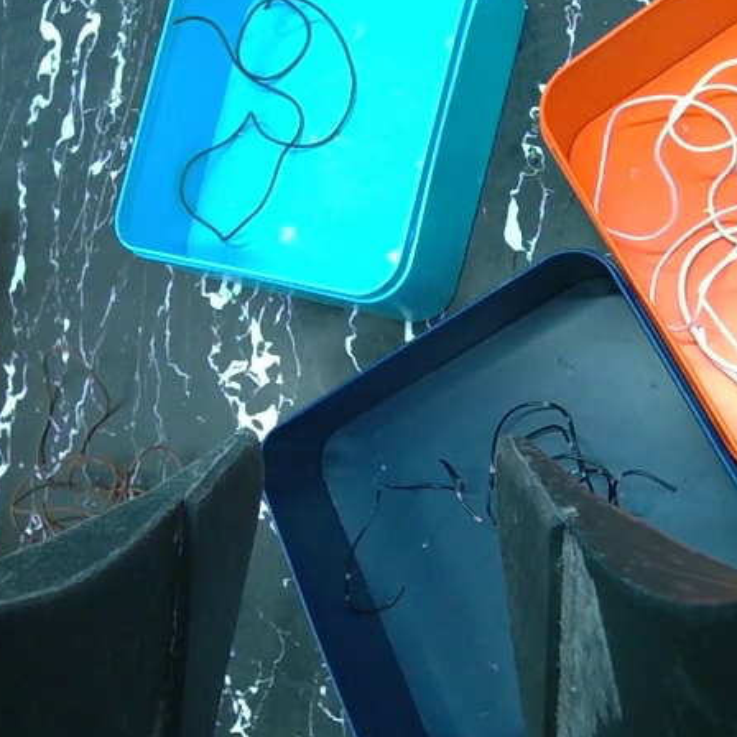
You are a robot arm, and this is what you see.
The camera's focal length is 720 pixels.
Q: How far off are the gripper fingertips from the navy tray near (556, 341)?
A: approximately 7.8 in
